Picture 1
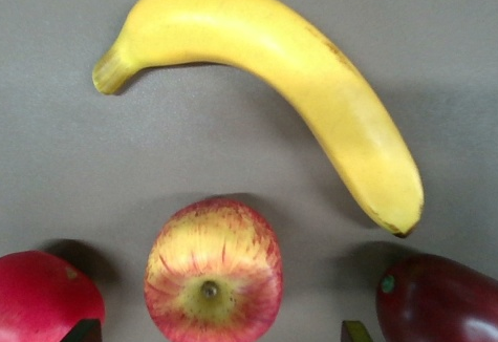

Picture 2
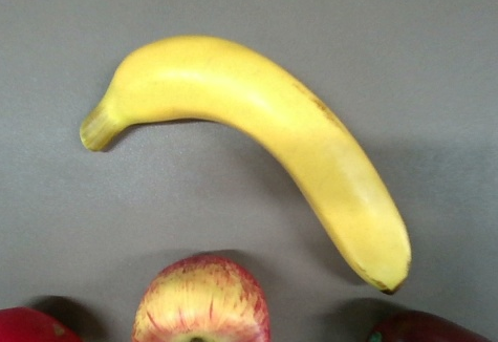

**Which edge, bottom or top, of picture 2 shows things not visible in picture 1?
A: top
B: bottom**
A

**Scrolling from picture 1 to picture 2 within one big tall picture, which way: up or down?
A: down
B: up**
B

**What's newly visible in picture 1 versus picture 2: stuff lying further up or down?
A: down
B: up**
A

